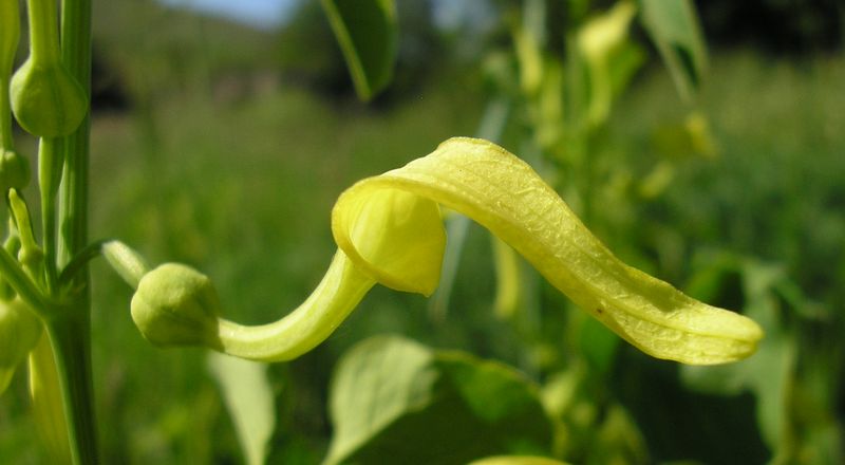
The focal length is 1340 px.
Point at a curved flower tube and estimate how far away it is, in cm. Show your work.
Position in the image: (518, 218)
Opposite edges: (150, 273), (758, 328)
Size in pixels = √((758 − 150)² + (328 − 273)²) = 610 px
Actual size ≈ 3.8 cm
Depth = focal length × actual size ÷ size in pixels = 1340 × 3.8 ÷ 610 = 8.3 cm
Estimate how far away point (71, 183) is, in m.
0.10
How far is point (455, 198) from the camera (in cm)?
8.2
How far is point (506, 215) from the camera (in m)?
0.08
